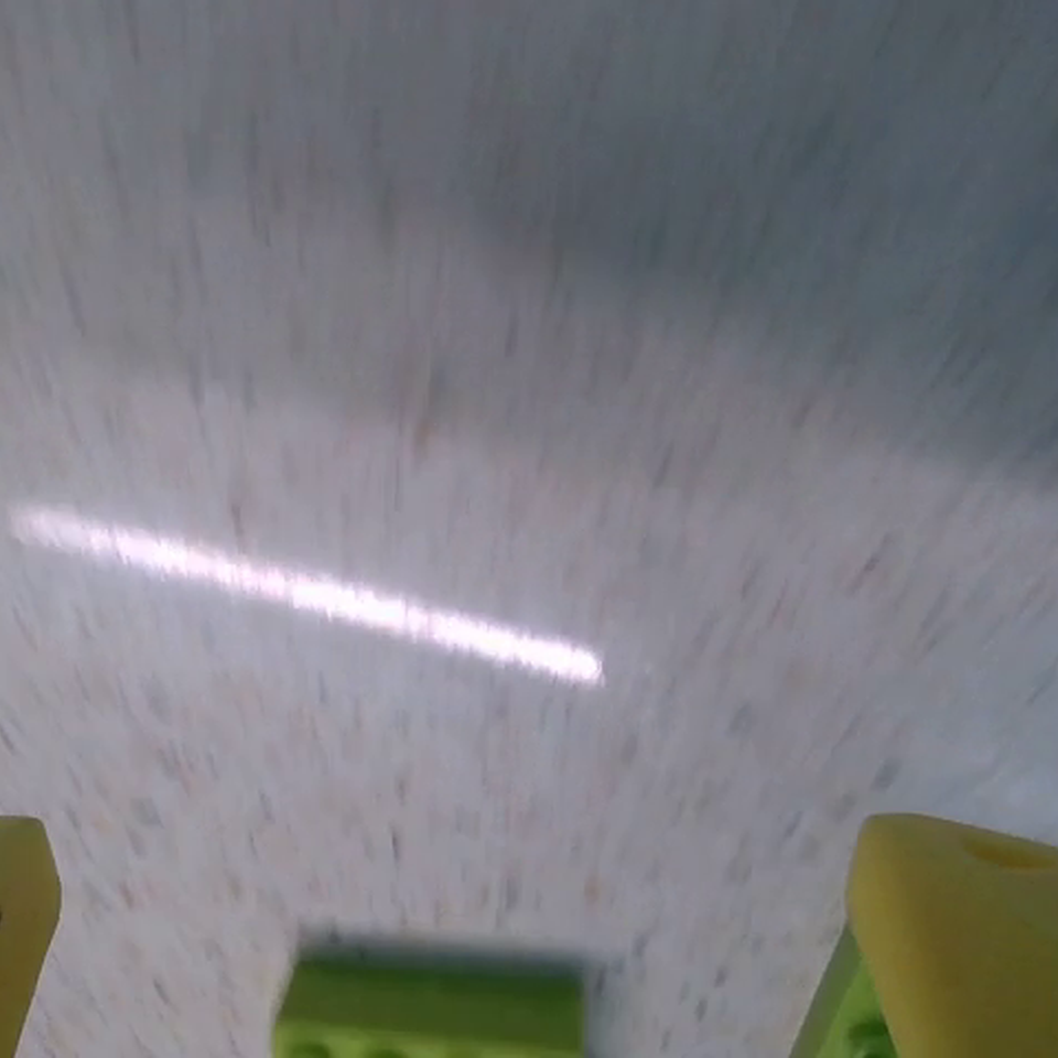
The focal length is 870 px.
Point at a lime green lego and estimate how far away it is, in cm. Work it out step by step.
Pixel: (349, 1008)
Edge pixels: (281, 1006), (583, 1006)
Apparent size = 583 - 281 = 302 px
Physical size ≈ 6.4 cm
Distance = focal length * physical size / apparent size = 870 * 6.4 / 302 = 18.4 cm
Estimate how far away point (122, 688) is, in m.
0.175
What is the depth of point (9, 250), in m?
0.147
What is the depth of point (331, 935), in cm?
19.1
